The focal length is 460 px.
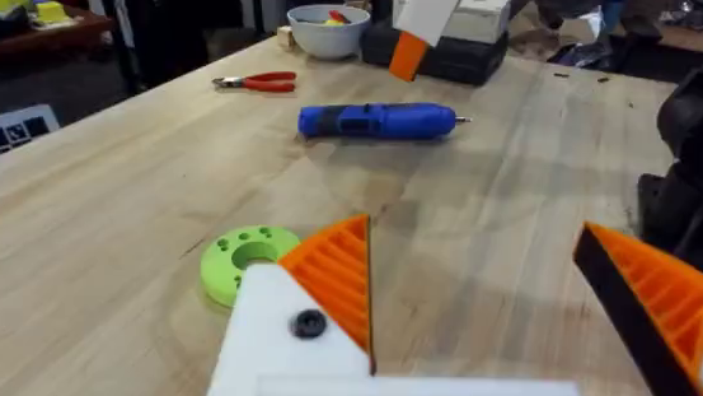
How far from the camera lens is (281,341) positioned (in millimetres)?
124

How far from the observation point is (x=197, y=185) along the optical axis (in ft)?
1.71

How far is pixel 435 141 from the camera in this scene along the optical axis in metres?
0.62

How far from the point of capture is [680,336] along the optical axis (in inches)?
5.66

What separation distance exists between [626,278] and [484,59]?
655 mm

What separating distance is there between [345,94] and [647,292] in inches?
24.46

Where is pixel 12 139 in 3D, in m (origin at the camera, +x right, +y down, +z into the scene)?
(-0.963, -0.165, 1.349)

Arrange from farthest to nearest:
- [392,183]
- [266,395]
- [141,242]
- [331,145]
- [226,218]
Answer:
[331,145], [392,183], [226,218], [141,242], [266,395]

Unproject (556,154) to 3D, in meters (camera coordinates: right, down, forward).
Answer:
(0.267, -0.056, 0.598)

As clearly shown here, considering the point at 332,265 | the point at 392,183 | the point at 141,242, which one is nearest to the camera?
the point at 332,265

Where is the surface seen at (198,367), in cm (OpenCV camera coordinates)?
(-10.8, 12.0, 32.7)

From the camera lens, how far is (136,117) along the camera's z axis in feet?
2.15

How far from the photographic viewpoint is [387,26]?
840 mm

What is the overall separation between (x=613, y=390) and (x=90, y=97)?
3229 mm

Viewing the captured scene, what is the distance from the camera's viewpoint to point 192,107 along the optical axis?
27.15 inches

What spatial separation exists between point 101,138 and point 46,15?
1.08 metres

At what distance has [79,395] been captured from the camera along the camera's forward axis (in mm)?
308

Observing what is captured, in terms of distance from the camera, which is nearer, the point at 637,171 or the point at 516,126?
the point at 637,171

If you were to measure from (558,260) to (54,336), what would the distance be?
42.6 centimetres

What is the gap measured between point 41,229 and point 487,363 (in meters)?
0.42

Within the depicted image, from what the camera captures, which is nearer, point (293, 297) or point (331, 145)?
point (293, 297)

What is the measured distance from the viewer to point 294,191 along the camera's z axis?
511 mm

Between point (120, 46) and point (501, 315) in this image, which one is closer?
point (501, 315)
